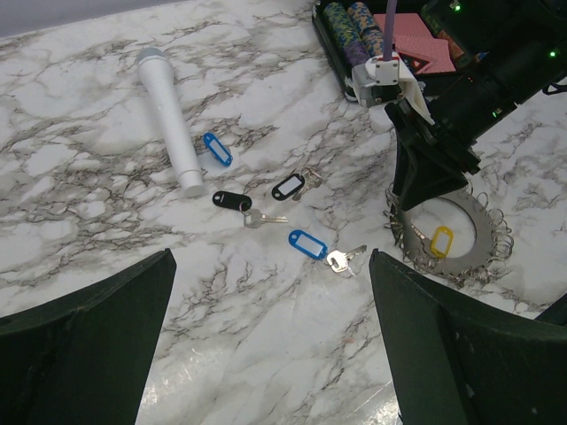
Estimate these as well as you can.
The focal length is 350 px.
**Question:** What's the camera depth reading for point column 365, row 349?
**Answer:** About 358 millimetres from the camera.

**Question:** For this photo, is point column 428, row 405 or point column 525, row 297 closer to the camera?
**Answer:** Point column 428, row 405 is nearer.

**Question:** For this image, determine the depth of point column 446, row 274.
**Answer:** About 409 millimetres.

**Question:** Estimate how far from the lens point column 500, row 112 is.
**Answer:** The depth is 318 millimetres.

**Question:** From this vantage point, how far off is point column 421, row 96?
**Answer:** 313 millimetres or so.

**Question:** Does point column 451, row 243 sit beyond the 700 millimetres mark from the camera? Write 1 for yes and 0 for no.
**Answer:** 0

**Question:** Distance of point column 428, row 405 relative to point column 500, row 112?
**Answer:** Around 315 millimetres, point to point.

